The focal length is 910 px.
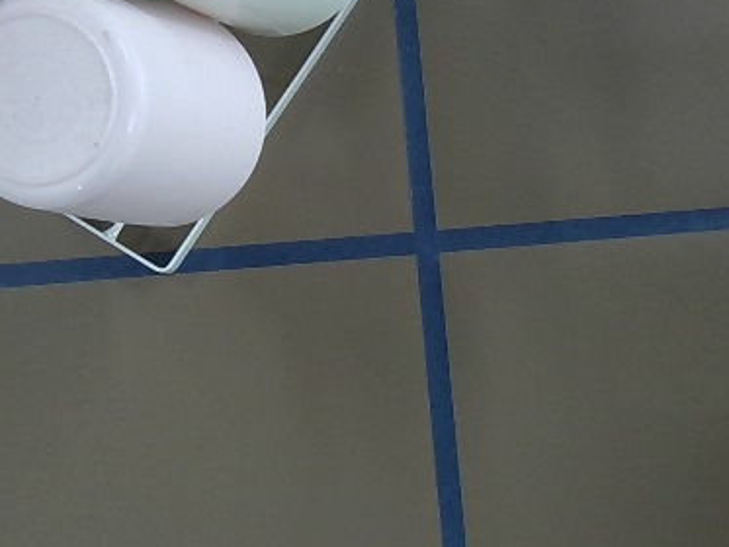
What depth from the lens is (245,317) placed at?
0.39m

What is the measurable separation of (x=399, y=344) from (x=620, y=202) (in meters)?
0.12

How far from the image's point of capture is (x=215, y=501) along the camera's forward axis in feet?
1.26

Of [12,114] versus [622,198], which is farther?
[622,198]

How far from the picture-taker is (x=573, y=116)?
15.73 inches

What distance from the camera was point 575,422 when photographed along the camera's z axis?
39.3 cm

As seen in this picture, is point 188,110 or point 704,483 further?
point 704,483

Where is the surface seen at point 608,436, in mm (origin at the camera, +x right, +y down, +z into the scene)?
(104, 70, 393)

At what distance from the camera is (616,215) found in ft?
1.31

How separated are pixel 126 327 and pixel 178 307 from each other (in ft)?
0.08

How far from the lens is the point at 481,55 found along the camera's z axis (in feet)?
1.31

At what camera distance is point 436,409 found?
391 millimetres

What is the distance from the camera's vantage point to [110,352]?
1.267 feet

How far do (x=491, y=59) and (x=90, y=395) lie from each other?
226mm

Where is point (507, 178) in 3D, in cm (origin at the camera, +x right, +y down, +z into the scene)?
(6.3, -4.2, 39.7)

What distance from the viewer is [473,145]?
397 mm

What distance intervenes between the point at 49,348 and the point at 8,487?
0.194 feet

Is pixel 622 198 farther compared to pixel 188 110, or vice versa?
pixel 622 198

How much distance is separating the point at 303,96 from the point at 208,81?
0.14 metres

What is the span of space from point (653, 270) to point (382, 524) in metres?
0.16

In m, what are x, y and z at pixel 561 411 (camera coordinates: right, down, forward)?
(0.084, 0.059, 0.393)
